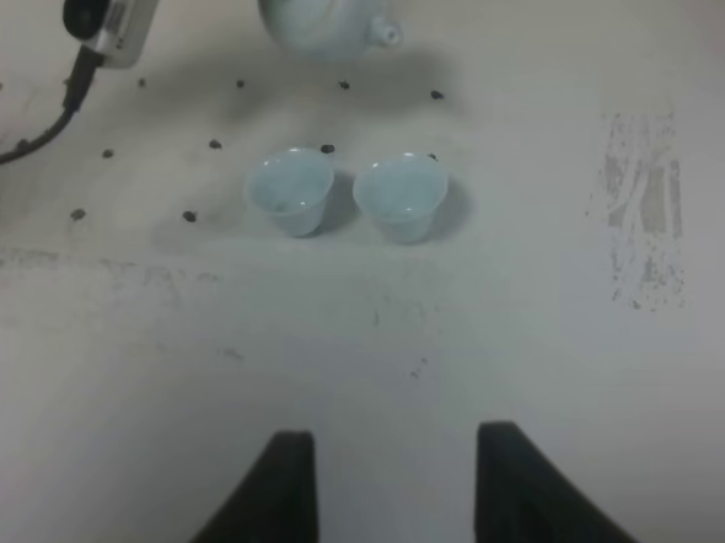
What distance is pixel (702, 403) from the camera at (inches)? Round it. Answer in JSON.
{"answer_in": 15}
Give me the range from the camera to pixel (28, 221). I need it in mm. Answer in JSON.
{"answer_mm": 536}
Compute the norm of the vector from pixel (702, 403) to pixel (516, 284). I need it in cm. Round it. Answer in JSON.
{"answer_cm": 12}
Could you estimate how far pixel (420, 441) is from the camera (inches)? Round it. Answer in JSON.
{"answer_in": 15}
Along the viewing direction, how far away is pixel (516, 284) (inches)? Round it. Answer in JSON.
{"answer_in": 17}
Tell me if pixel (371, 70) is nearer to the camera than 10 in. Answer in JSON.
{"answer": false}
